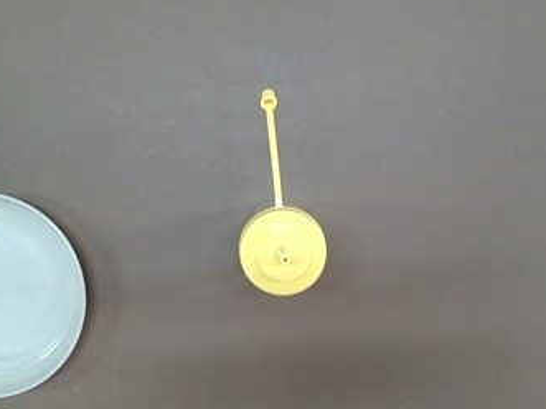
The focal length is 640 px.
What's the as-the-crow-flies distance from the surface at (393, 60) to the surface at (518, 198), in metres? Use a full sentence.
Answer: The real-world distance between the surface at (393, 60) and the surface at (518, 198) is approximately 0.179 metres.
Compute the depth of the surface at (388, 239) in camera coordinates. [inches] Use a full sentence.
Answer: In this image, the depth of the surface at (388, 239) is roughly 24.3 inches.
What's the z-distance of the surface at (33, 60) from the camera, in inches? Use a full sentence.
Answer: The z-distance from the camera to the surface at (33, 60) is 24.0 inches.
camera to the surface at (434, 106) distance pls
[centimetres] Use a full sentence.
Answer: The estimated depth of the surface at (434, 106) from the camera is 61.2 centimetres.
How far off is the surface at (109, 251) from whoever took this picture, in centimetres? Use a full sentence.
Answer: The distance between the lens and the surface at (109, 251) is 61.8 centimetres.
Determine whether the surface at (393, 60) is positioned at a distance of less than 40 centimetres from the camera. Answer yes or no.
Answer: No.
